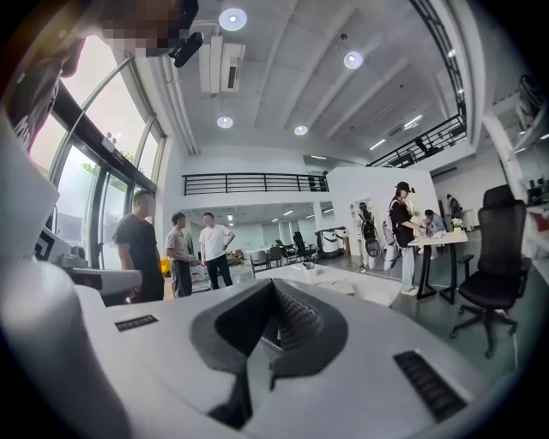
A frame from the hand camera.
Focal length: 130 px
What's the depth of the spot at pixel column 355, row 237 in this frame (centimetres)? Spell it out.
four hundred three centimetres
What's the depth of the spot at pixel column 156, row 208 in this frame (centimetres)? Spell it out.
two hundred sixty-four centimetres
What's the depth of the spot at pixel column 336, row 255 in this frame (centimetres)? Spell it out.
four hundred twenty-nine centimetres
